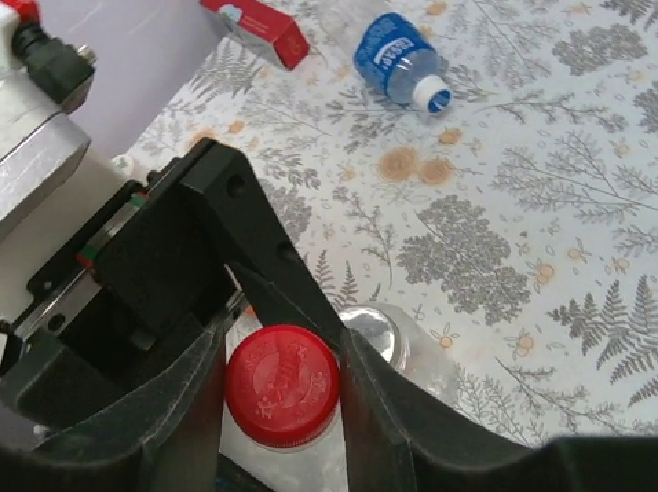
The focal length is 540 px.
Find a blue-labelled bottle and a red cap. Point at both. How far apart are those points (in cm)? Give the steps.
Blue-labelled bottle: at (394, 58), depth ≈ 50.8 cm
Red cap: at (281, 381), depth ≈ 13.9 cm
Gap across the image ≈ 25.1 cm
Depth gap = 50.8 - 13.9 = 36.9 cm
Distance = sqrt(gap across the image^2 + depth gap^2) = sqrt(25.1^2 + 36.9^2) = 44.6 cm
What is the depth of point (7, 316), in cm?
16.3
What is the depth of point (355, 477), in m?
0.115
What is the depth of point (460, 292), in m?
0.451
